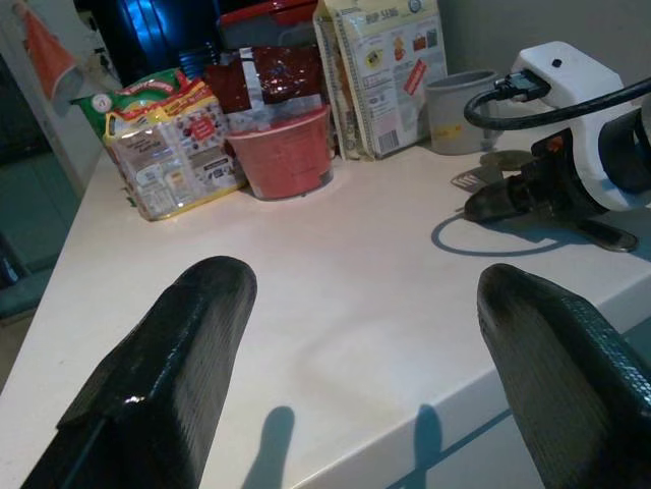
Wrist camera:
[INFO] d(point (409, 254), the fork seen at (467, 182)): 14 cm.
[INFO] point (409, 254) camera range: 32 cm.
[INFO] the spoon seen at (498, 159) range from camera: 44 cm.
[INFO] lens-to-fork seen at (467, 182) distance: 41 cm.
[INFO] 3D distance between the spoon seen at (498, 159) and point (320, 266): 24 cm.
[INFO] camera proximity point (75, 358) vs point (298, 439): Point (298, 439).
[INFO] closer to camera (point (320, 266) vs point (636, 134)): Point (636, 134).
